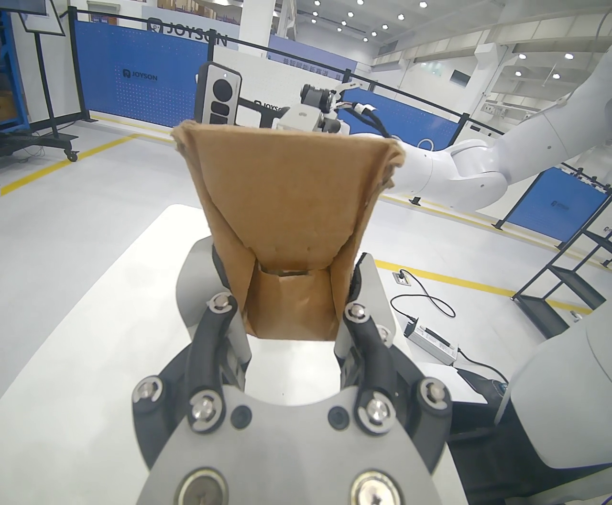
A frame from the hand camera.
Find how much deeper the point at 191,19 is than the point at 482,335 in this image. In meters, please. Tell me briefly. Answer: 1.67 meters.
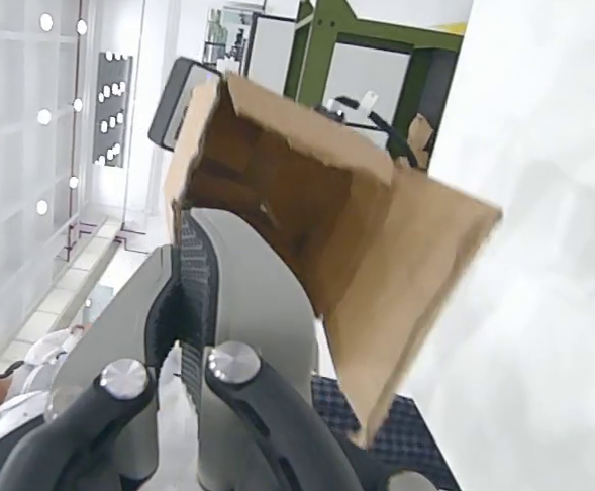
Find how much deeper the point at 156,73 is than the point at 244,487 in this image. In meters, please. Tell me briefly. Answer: 6.48 meters.
